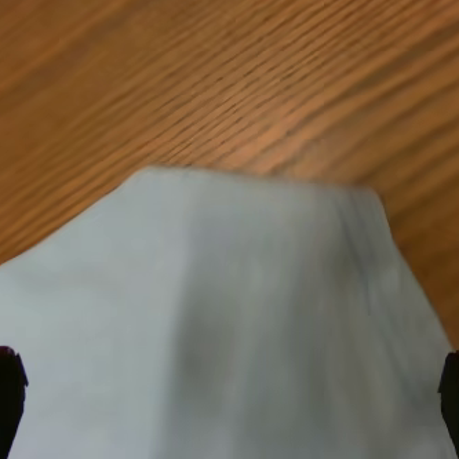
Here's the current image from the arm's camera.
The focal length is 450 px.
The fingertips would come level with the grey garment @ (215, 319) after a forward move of 3 inches.
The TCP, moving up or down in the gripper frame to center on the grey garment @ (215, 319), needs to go 2 inches down.
